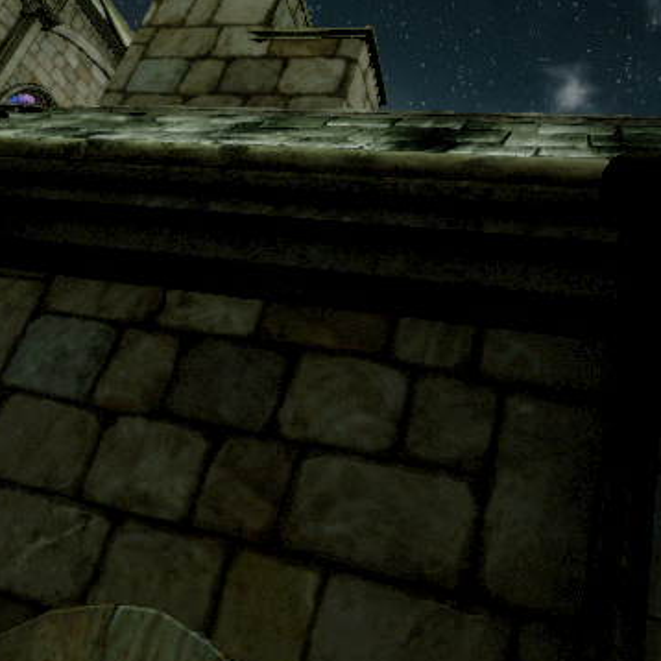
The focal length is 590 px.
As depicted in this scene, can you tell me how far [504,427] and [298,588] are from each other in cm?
68

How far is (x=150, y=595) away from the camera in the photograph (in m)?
1.65

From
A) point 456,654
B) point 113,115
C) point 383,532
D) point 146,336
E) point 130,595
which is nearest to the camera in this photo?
point 456,654

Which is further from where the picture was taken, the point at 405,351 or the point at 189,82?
the point at 189,82

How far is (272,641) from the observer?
59.1 inches

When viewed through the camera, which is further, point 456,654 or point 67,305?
point 67,305

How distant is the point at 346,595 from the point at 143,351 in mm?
1026

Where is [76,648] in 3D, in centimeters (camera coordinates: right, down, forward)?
(-66, 84, 164)

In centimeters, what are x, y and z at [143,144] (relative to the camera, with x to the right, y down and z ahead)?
(-62, -62, 207)

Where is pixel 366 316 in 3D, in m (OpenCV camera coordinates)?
(0.12, -0.04, 1.82)

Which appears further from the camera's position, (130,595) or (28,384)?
(28,384)

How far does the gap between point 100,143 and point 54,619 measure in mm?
1499

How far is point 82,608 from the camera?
1.69 m

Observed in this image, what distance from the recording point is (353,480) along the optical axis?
63.6 inches

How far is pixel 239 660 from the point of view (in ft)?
4.96

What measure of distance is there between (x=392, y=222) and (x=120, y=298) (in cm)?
102

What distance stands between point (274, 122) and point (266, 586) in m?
3.05

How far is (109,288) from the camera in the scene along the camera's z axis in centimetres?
219

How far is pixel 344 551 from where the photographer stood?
1.54m

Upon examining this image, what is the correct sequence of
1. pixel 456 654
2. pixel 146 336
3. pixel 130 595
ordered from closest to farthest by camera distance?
pixel 456 654
pixel 130 595
pixel 146 336

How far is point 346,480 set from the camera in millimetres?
1617

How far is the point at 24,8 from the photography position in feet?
62.6

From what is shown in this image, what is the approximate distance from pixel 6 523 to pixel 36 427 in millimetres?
296
